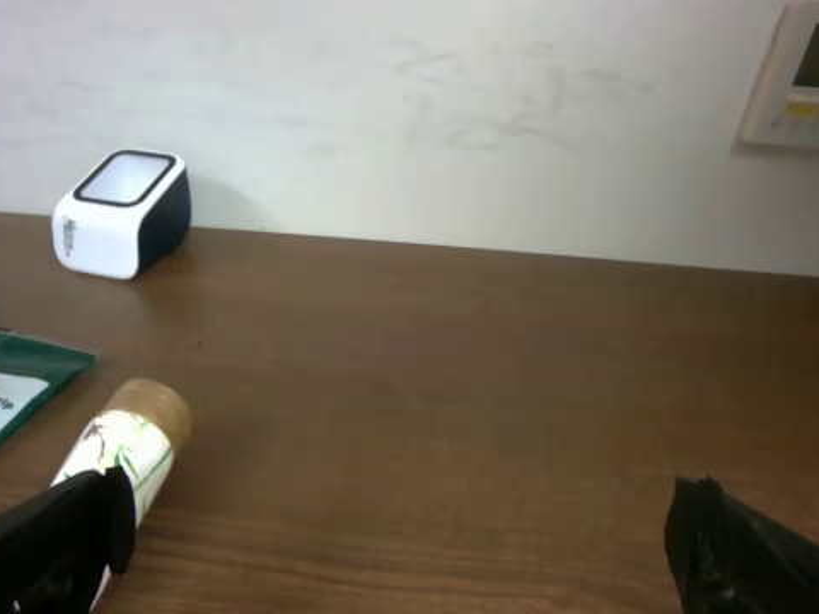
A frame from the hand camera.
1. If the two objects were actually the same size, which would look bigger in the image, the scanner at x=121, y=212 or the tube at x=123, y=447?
The tube.
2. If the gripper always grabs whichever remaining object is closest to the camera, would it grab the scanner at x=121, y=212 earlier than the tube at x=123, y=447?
No.
